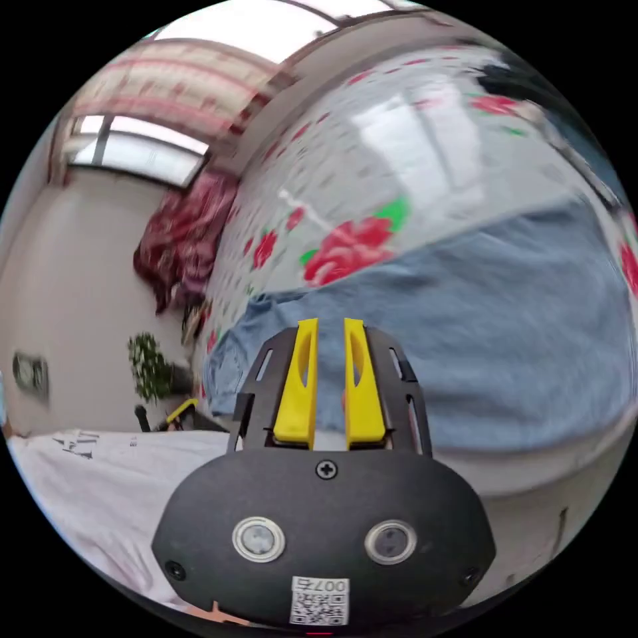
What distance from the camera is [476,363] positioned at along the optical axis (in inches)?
5.99

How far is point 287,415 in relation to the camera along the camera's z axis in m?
0.067

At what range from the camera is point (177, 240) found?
3.453 ft

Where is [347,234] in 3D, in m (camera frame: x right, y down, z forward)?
(0.048, -0.167, 0.317)

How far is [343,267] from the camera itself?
0.310 meters

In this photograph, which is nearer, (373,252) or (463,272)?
(463,272)

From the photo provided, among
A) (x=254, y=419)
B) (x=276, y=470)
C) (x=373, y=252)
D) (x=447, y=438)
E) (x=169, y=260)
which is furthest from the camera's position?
(x=169, y=260)

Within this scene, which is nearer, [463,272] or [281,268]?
[463,272]

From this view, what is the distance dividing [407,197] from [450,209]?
3.05 inches

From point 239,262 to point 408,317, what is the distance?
743 mm

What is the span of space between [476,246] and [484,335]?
104mm

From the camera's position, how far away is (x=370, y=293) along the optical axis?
0.254 meters

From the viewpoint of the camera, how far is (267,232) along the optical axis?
23.24 inches

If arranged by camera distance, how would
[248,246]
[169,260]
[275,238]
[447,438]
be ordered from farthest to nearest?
[169,260]
[248,246]
[275,238]
[447,438]

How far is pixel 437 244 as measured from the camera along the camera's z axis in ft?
0.650

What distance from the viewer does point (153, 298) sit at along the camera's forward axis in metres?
1.235

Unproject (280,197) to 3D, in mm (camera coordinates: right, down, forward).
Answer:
(-149, -478, 590)

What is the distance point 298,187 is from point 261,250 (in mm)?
244

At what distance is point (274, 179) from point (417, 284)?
88.8 centimetres

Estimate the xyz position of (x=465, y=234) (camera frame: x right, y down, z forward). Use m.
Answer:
(0.177, -0.112, 0.174)

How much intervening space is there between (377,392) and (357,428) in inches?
0.76

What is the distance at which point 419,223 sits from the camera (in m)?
0.222

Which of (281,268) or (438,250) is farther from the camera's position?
(281,268)
